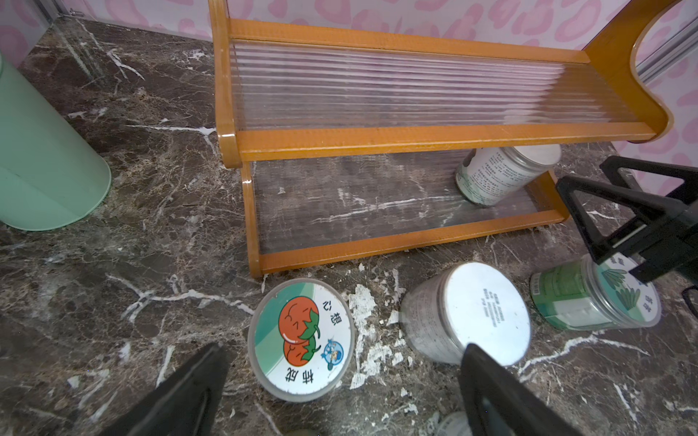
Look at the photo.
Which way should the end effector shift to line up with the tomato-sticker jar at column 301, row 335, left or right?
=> left
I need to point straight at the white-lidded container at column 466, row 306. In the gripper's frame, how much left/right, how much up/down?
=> 4.3 inches to the right and 2.9 inches down
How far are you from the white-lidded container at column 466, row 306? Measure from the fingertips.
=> about 6.4 inches
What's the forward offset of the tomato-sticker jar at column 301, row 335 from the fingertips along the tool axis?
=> about 2.7 inches
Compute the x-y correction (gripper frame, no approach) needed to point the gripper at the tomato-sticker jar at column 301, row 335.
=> 1.2 inches to the left and 2.9 inches down
